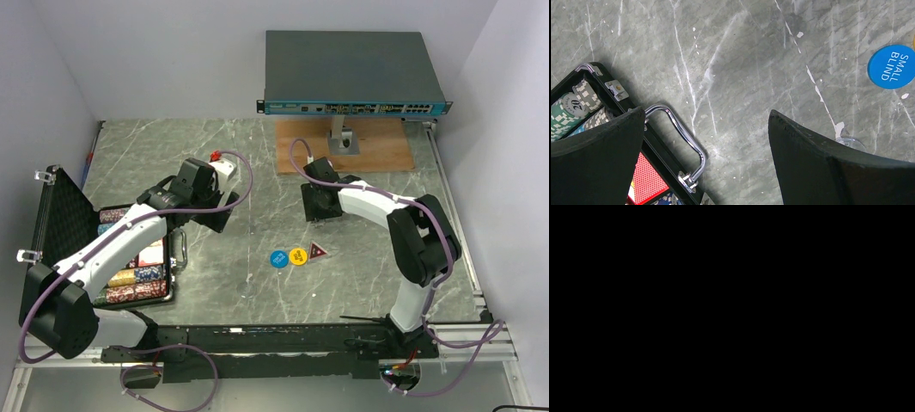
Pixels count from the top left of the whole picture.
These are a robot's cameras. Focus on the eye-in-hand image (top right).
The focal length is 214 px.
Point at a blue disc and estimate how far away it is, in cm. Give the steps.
Location: (893, 66)
Edges: (893, 45), (893, 88)
Apparent size = 88 − 45 = 43 px
Physical size ≈ 5.0 cm
Distance from the camera = focal length × physical size ÷ apparent size = 214 × 5.0 ÷ 43 = 24.9 cm
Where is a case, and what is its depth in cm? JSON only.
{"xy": [660, 153], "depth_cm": 27.2}
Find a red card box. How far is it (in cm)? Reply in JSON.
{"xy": [647, 182], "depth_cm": 28.8}
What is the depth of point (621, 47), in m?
0.284
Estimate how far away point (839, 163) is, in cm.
6.4
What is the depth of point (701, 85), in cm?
28.0
